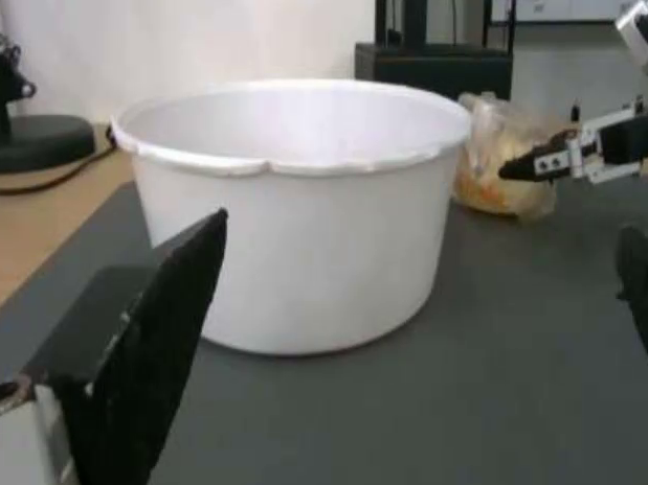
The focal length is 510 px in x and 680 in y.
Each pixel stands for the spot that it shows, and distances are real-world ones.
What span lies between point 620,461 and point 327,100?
305 mm

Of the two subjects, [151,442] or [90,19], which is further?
[90,19]

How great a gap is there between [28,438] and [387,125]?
1.174 feet

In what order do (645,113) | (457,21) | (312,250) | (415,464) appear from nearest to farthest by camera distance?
1. (415,464)
2. (312,250)
3. (645,113)
4. (457,21)

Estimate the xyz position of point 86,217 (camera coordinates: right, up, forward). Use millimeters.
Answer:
(-211, 17, 483)

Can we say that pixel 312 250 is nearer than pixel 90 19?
Yes

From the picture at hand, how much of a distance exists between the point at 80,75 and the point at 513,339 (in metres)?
0.72

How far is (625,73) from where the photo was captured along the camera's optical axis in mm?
2864

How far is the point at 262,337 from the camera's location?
0.935 feet

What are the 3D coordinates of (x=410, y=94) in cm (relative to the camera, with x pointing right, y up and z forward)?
(6.9, 8.7, 39.2)

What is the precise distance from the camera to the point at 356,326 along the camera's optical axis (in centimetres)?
29.0

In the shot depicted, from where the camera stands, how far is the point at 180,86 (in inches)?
31.27

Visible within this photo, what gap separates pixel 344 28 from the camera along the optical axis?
2.511 feet

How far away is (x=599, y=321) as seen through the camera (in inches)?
11.98

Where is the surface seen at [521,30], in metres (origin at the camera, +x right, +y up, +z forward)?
(1.135, 0.912, 2.805)

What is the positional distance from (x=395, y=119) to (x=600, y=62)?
301.4cm

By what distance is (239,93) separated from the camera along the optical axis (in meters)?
0.43

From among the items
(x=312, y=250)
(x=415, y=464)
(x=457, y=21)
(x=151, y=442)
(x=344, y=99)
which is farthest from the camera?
(x=457, y=21)

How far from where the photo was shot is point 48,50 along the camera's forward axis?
2.586 ft

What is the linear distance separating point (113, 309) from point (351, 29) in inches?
28.32

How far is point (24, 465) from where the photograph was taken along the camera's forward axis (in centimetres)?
7.1

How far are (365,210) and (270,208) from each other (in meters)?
0.05
